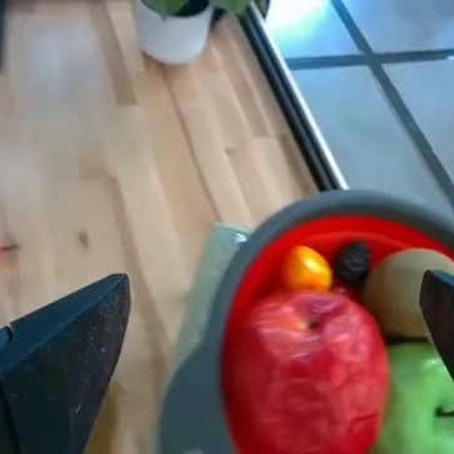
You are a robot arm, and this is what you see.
> If the camera were centred on the small orange fruit seen at (x=309, y=267) and should pan to centre the green apple seen at (x=429, y=394), which pan direction would be an error, left or right?
left
> In the camera's view, should the gripper head left or right to get from the green apple seen at (x=429, y=394) to the small orange fruit seen at (x=309, y=267)?
left
> Reading the picture upward from its lower edge, which comes last, the small orange fruit seen at (x=309, y=267) or the green apple seen at (x=429, y=394)?
the small orange fruit
> Reading the photo row by row from the bottom, which of the green apple seen at (x=429, y=394) or the small orange fruit seen at (x=309, y=267) would you reach first?
the green apple
